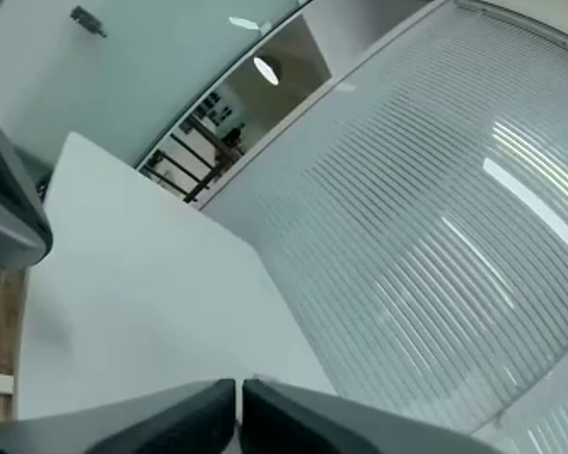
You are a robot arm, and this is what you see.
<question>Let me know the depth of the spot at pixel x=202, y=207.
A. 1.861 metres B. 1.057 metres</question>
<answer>B. 1.057 metres</answer>
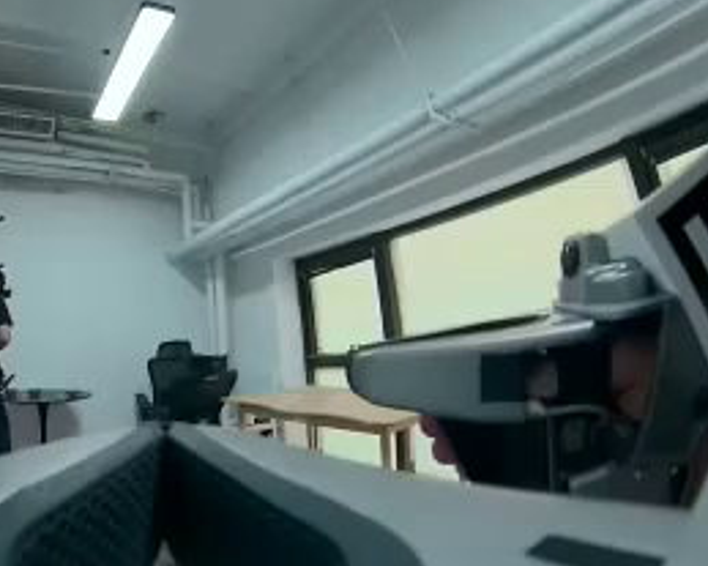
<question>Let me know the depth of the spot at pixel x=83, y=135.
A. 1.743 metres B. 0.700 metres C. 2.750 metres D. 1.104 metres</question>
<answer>C. 2.750 metres</answer>
